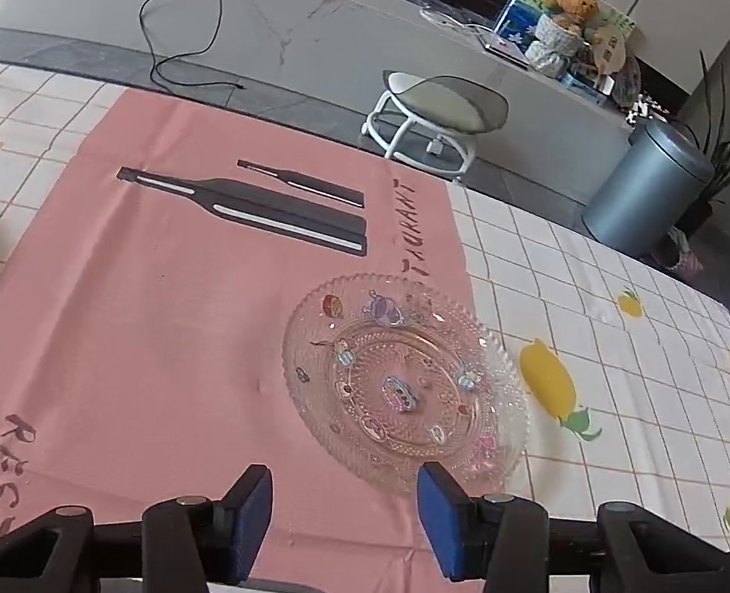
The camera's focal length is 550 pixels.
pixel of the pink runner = (168, 354)
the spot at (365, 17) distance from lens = 1.25 metres
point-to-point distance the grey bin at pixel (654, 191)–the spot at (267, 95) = 1.05 metres
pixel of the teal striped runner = teal striped runner not found
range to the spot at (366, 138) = 1.33 metres
